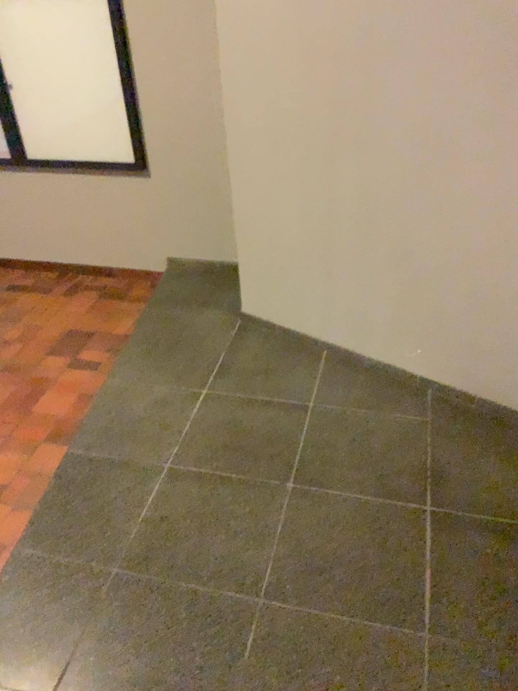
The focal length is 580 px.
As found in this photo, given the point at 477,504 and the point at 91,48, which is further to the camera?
the point at 91,48

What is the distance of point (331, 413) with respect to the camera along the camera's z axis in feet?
9.50

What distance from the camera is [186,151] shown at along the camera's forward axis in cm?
383

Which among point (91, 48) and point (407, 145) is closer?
point (407, 145)

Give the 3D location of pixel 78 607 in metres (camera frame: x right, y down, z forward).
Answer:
(-0.65, 0.98, 2.09)

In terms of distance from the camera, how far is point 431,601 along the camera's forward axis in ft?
6.72

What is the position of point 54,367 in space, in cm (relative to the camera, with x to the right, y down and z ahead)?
(-127, 18, 359)

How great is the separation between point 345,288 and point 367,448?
0.86 meters

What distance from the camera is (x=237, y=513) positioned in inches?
95.0

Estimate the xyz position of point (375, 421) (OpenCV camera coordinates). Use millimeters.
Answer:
(576, 408, 2832)

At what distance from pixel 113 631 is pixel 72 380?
1.75 m

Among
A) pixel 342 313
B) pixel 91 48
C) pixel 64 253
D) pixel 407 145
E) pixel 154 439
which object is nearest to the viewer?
pixel 407 145

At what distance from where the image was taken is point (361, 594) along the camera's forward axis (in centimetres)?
208

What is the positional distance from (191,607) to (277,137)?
2.13 meters

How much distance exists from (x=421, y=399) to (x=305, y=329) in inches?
31.5

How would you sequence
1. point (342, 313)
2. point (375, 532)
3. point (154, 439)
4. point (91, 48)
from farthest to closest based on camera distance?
point (91, 48)
point (342, 313)
point (154, 439)
point (375, 532)

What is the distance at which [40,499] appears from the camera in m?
2.56

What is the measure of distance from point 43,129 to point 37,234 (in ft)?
2.89

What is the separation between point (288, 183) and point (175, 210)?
1.38 metres

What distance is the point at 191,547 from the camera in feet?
7.48

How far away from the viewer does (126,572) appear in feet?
7.22

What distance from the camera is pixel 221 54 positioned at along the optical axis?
2805mm

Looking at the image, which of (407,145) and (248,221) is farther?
(248,221)
